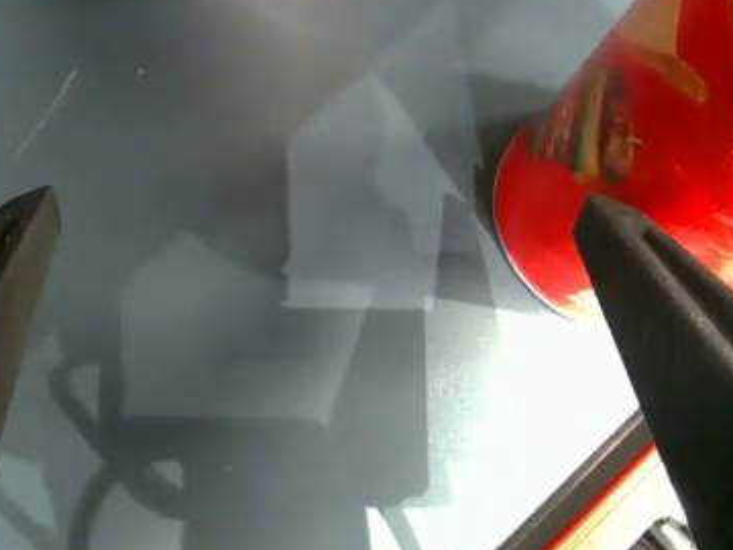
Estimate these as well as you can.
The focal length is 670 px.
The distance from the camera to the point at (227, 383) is 16.4 centimetres.
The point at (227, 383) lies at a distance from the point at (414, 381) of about 4.6 centimetres.
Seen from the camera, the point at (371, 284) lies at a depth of 17.2 centimetres.
